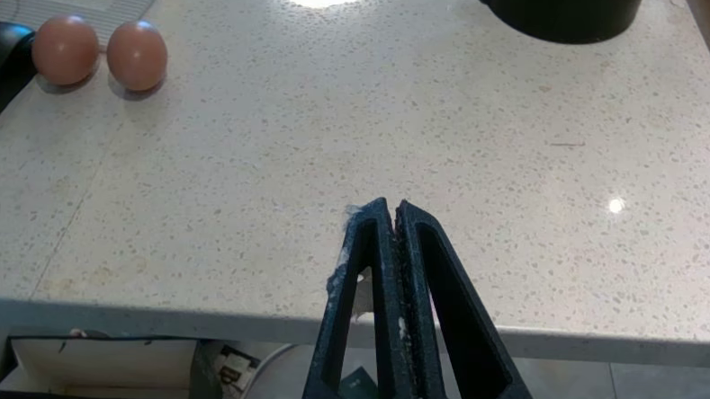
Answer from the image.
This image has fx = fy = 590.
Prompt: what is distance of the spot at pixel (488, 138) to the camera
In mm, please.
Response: 441 mm

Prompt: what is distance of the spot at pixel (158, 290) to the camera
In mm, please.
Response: 361 mm

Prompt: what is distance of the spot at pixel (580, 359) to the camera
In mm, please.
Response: 359 mm

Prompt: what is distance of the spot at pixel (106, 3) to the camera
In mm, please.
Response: 532 mm

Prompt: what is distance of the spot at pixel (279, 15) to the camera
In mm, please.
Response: 527 mm

